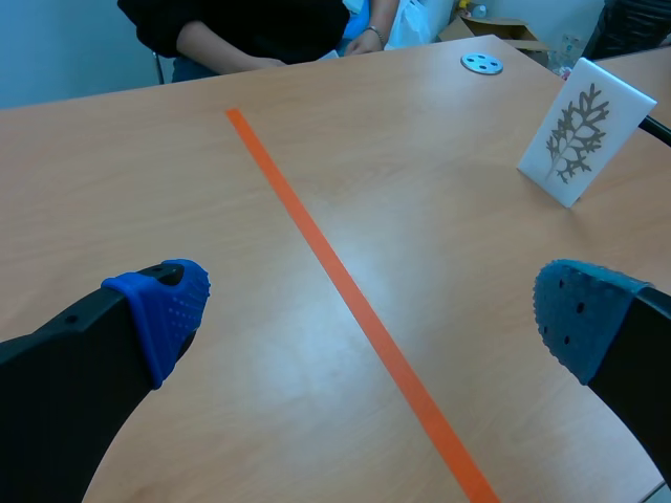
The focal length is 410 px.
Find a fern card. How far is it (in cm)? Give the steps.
Position in the image: (598, 110)
Endpoints: (549, 193), (619, 78)
Apparent size = sqrt((619 - 549)^2 + (193 - 78)^2) = 135 px
True size: about 14.7 cm
Distance from the camera = focal length * true size / apparent size = 410 * 14.7 / 135 = 44.6 cm
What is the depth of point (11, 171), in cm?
45.8
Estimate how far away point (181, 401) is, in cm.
31.9
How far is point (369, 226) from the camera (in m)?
0.459
